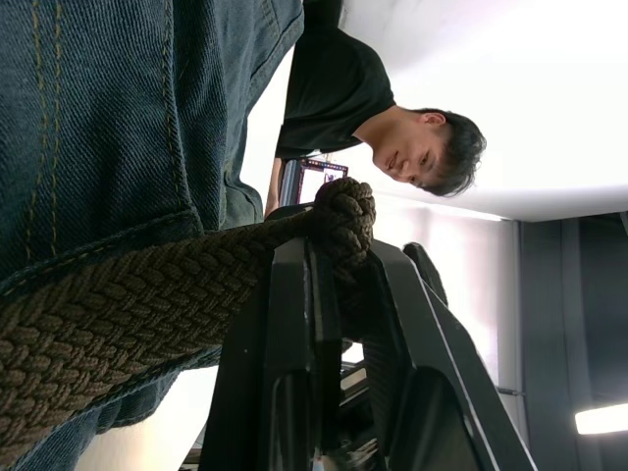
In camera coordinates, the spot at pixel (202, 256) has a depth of 9.9 centimeters.
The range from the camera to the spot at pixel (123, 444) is 18.4 centimeters.
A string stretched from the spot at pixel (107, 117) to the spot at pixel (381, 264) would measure 8.6 centimeters.
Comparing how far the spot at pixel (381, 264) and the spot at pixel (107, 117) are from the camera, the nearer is the spot at pixel (381, 264).
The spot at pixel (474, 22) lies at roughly 88.3 centimeters from the camera.
